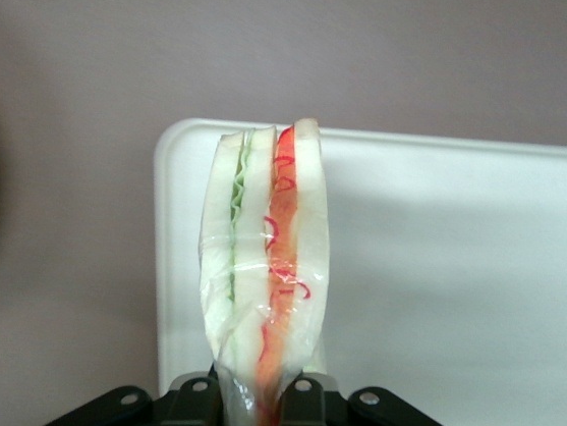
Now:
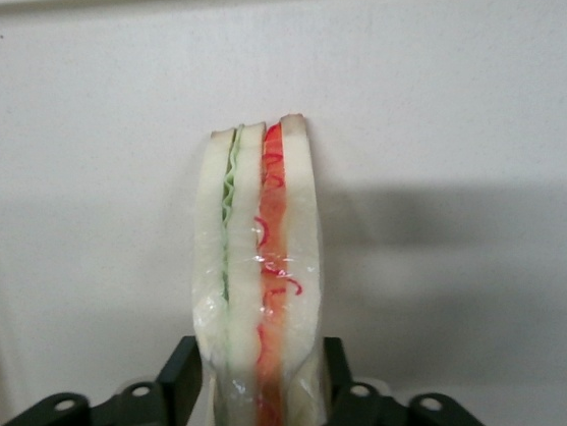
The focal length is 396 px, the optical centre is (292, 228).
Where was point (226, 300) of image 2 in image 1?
moved
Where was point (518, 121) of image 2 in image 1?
[555, 241]
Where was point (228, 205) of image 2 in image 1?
moved
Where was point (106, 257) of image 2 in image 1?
hidden
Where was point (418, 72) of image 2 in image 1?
[499, 203]
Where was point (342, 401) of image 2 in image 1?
on the gripper
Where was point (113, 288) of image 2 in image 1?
hidden
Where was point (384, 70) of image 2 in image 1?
[478, 199]
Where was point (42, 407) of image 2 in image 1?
on the gripper
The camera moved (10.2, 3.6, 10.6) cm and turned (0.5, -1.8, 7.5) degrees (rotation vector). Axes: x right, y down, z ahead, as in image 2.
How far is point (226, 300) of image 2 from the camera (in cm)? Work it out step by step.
Match in image 1: it moved, so can't triangulate
Depth ≈ 14.4 cm
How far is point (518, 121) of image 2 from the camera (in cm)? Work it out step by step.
Match in image 1: (555, 241)
Lens distortion: small
Without the rotation = (555, 241) rotated by (-0.5, 1.8, -7.5) degrees = (573, 209)
Parallax in y = 209 - 121 = 88 px
Pixels from centre = 209 - 228 = -19 px
Depth = (focal length · move down - pixels from centre · move ahead) / parallax = (396 · 3.6 - (-19) · 10.6) / 88 = (1425.6 - (-201.4)) / 88 = 1627 / 88 = 18.5 cm
